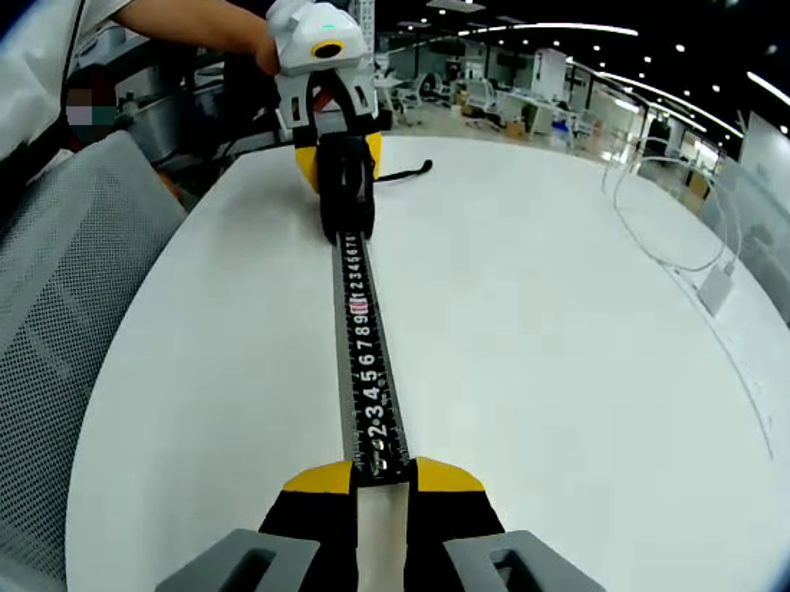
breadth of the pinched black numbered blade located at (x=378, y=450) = 0.03 meters
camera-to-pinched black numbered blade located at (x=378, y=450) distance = 0.12 meters
